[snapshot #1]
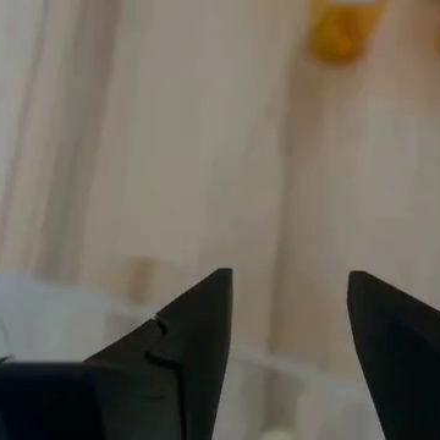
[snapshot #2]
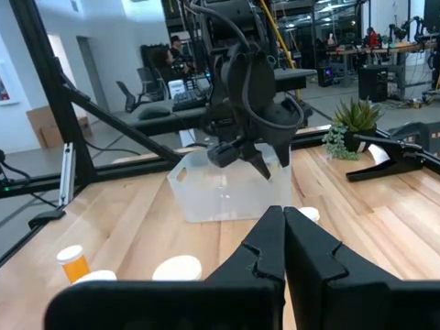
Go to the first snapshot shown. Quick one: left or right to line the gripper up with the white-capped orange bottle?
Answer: Right
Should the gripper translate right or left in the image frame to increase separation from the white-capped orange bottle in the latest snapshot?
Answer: Right
